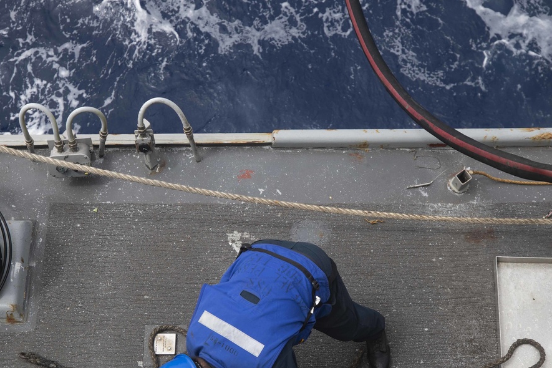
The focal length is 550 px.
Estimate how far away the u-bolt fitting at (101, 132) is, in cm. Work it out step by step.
Edge pixels: (99, 110), (99, 157)
Real size ≈ 27.5 cm
Size in pixels = 157 - 110 = 47 px
Distance = focal length * real size / size in pixels = 550 * 27.5 / 47 = 321.8 cm
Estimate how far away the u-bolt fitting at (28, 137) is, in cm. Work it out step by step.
Edge pixels: (23, 106), (62, 151)
Real size ≈ 34.0 cm
Size in pixels = sqrt((62 - 23)^2 + (151 - 106)^2) = 60 px
Distance = focal length * real size / size in pixels = 550 * 34.0 / 60 = 311.7 cm
